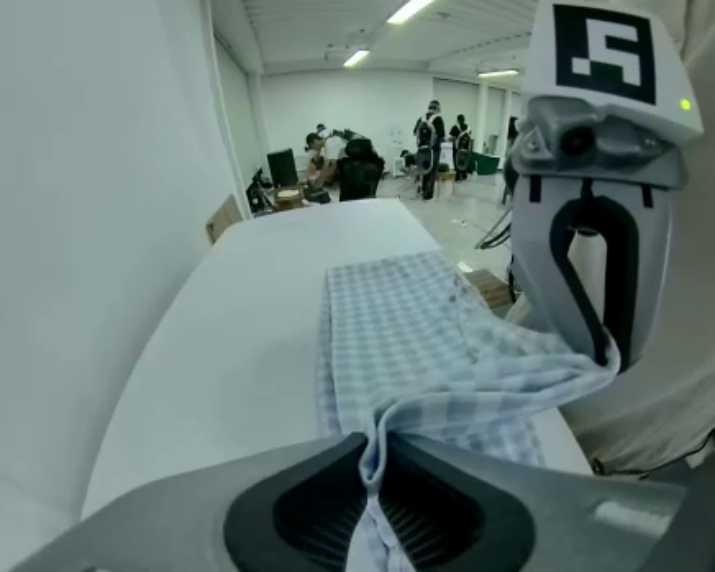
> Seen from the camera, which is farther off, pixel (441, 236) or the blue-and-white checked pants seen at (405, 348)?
Farther: pixel (441, 236)
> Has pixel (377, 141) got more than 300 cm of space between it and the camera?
yes
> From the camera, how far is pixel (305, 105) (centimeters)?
The depth is 447.6 cm.
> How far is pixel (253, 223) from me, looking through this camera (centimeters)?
Somewhere near 78.1 cm.
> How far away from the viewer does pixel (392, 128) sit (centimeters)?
It's about 496.5 cm away.
